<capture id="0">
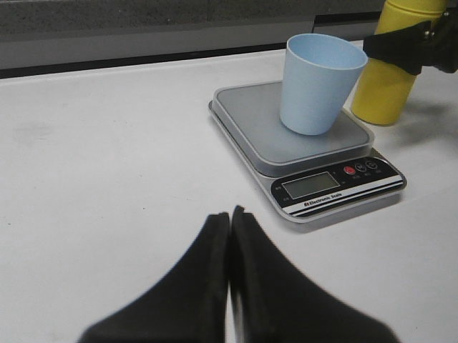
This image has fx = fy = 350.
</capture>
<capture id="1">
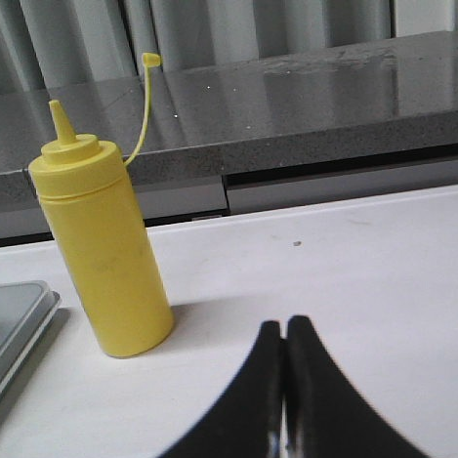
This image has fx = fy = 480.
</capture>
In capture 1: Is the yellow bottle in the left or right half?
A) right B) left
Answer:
B)
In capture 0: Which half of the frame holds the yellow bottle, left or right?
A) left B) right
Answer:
B)
